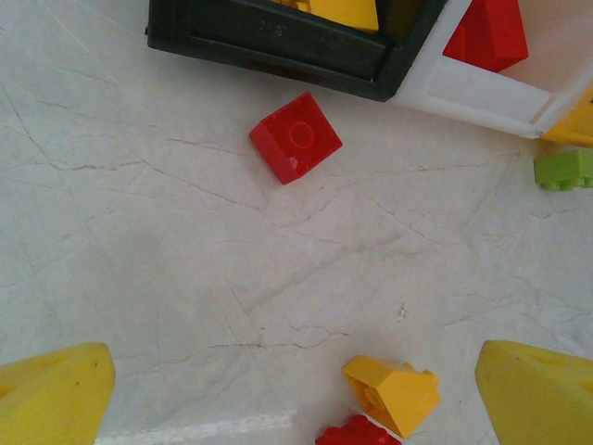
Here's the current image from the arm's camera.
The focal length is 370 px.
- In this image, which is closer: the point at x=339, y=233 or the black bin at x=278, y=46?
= black bin at x=278, y=46
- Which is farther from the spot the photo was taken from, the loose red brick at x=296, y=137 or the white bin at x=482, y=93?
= white bin
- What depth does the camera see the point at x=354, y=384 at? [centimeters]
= 19.6
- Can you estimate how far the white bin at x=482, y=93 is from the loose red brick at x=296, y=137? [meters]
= 0.113
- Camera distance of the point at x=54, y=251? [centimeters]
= 14.8
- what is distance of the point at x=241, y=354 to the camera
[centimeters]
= 17.6
